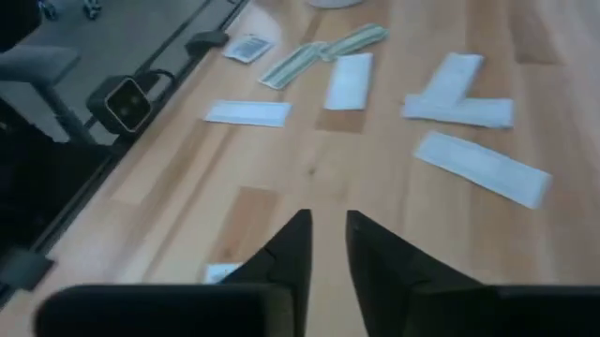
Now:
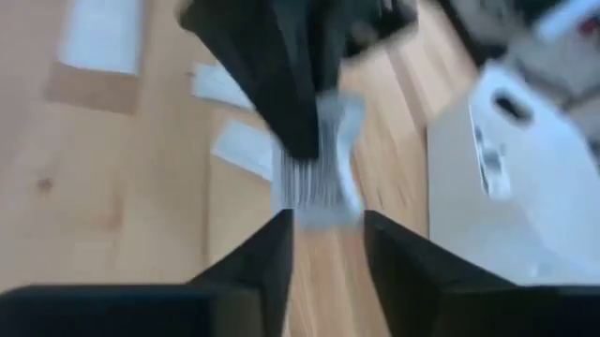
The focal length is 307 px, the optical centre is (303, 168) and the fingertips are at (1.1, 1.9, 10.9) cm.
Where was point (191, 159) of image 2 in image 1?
[398, 159]
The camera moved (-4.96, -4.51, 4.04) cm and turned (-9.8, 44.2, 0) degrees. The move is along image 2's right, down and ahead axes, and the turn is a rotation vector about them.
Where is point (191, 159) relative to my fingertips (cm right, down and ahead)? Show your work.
In image 1: (398, 159)
Lens distortion: small
Without the rotation = (398, 159) rotated by (9.8, -44.2, 0) degrees = (145, 100)
Disparity in y = 100 - 159 = -59 px
Pixels from centre = 100 - 168 = -68 px
Depth = (focal length * move down - pixels from centre * move ahead) / disparity = (307 * (-4.51) - (-68) * 4.04) / (-59) = (-1384.57 - (-274.72)) / (-59) = -1109.85 / (-59) = 18.8 cm
Right of the camera = (x - centre x) * depth / focal length = (191 - 303) * 18.8 / 307 = -6.9 cm
Down from the camera = (y - centre y) * depth / focal length = (159 - 168) * 18.8 / 307 = -0.6 cm
From the fingertips = (right, down, depth) - fingertips = (-6.9, -0.6, 18.8) - (1.1, 1.9, 10.9) = (-8.0, -2.5, 7.9) cm
If I closed now, would that point be between the fingertips? no
